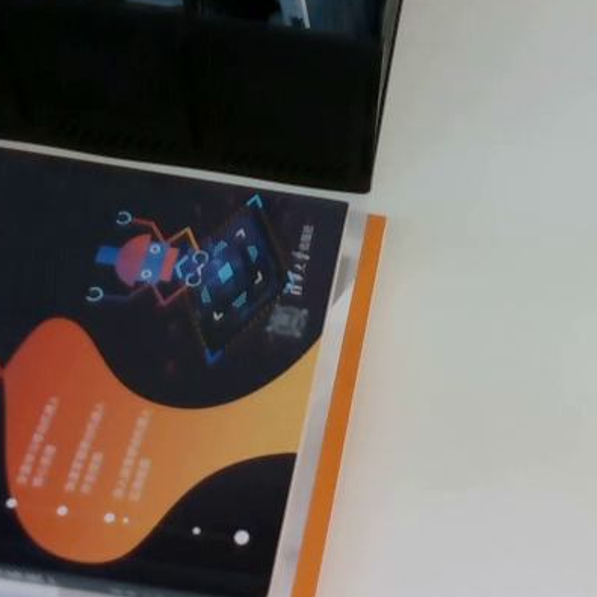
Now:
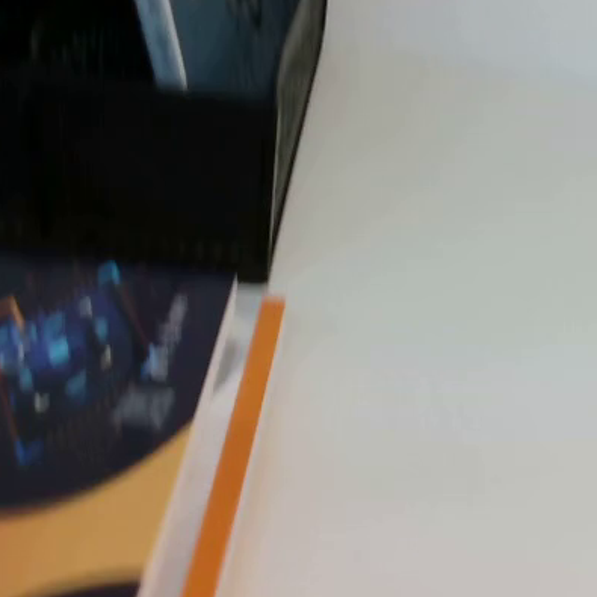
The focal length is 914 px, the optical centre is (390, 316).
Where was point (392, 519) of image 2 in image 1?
[502, 367]
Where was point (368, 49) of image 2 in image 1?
out of view
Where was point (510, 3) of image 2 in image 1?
out of view
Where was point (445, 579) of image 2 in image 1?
[540, 412]
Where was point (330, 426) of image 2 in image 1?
[457, 294]
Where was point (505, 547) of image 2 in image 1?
[586, 390]
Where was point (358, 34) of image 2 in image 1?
out of view
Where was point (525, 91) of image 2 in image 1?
out of view
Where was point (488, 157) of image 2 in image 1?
out of view
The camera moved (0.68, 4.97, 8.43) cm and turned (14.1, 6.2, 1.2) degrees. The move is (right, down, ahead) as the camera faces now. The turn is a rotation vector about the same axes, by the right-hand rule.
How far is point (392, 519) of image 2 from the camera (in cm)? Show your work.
Match in image 1: (502, 367)
Lens distortion: small
With the camera's turn undone = (502, 367) rotated by (-14.1, -6.2, -1.2) degrees = (408, 598)
Shift in y = 598 - 519 = 79 px
Pixels from centre = 598 - 316 = 282 px
Depth = (focal length * move down - pixels from centre * move ahead) / shift = (914 * 4.97 - 282 * 8.43) / 79 = (4542.58 - 2377.26) / 79 = 2165.32 / 79 = 27.4 cm
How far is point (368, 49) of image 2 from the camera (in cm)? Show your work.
Match in image 1: out of view, so can't triangulate
Depth by eye ≈ 53.1 cm
